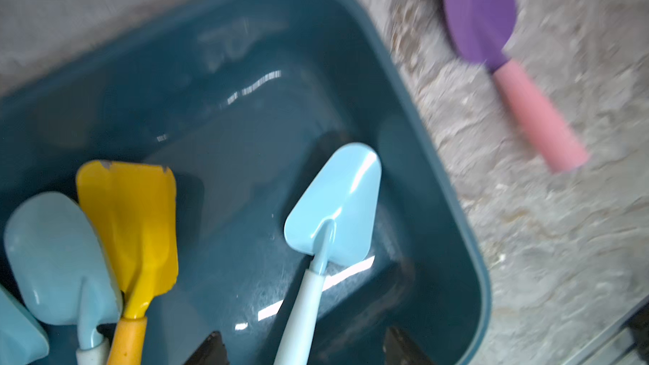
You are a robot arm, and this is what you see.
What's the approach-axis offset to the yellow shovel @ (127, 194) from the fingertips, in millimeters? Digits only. 74
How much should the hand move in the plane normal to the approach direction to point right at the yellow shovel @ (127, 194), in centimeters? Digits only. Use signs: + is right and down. -11.2, -2.4
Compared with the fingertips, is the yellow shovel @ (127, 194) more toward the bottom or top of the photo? top
